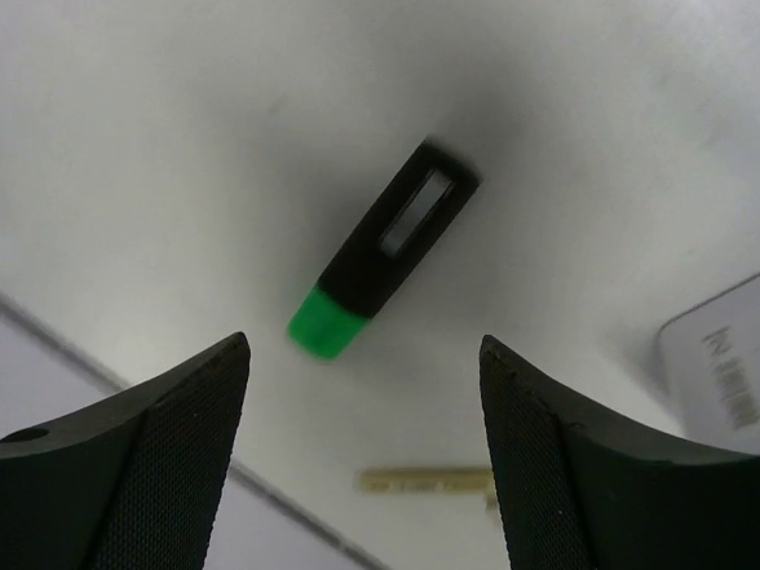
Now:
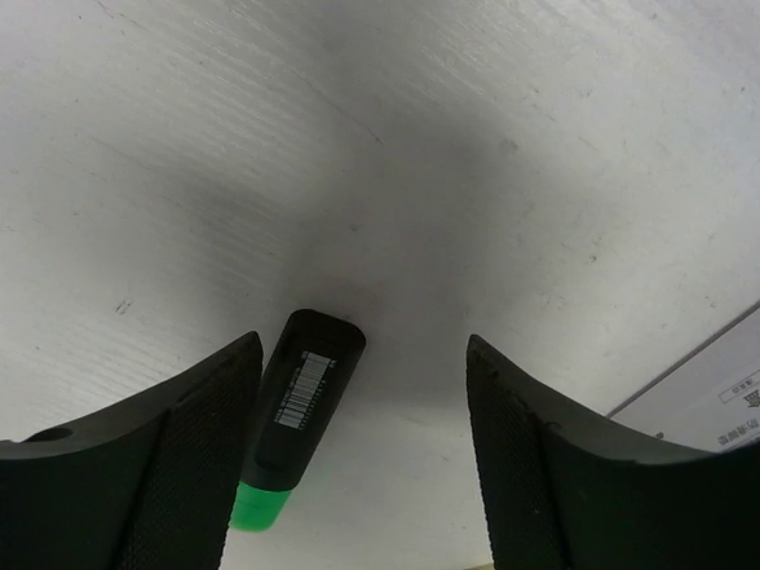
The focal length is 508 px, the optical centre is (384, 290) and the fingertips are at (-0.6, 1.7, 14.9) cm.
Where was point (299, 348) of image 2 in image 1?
[424, 169]
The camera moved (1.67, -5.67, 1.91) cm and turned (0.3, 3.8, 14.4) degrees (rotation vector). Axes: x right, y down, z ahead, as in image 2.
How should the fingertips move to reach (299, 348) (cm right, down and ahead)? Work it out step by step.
Same point in image 1: (424, 169)
Lens distortion: small
With the camera's turn undone = (424, 169) rotated by (-0.3, -3.8, -14.4) degrees = (360, 170)
Parallax in y = 170 - 348 = -178 px
Pixels from centre = 170 - 290 = -120 px
Depth = (focal length × move down - pixels from centre × move ahead) / parallax = (508 × (-5.67) - (-120) × 1.91) / (-178) = (-2880.36 - (-229.2)) / (-178) = -2651.16 / (-178) = 14.9 cm
Right of the camera = (x - centre x) × depth / focal length = (299 - 384) × 14.9 / 508 = -2.5 cm
Down from the camera = (y - centre y) × depth / focal length = (348 - 290) × 14.9 / 508 = 1.7 cm
Offset = (right, down, depth) - fingertips = (-2.5, 1.7, 14.9) - (-0.6, 1.7, 14.9) = (-1.9, 0.0, 0.0) cm
Between the fingers? yes
